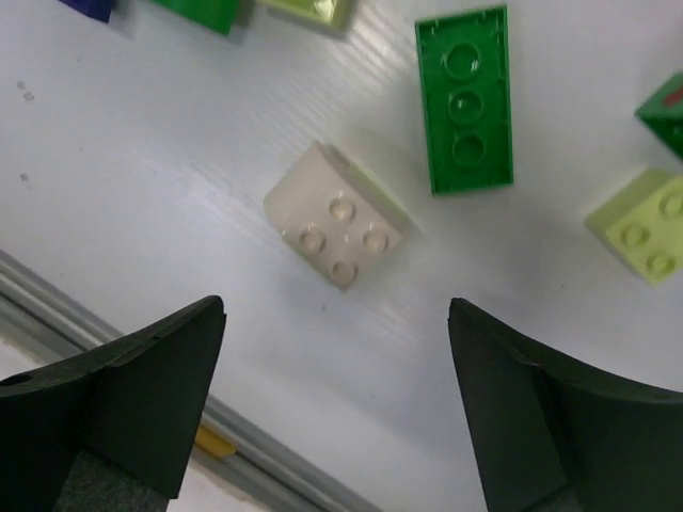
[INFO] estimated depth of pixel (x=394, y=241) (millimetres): 150
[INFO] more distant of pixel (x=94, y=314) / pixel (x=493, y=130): pixel (x=94, y=314)
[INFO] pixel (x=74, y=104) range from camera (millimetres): 184
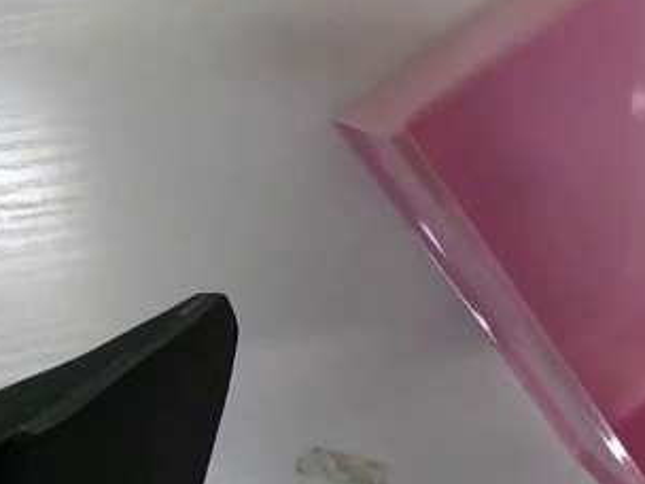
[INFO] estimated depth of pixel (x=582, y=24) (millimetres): 251
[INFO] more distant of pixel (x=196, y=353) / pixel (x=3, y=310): pixel (x=3, y=310)
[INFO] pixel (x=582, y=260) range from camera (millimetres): 265
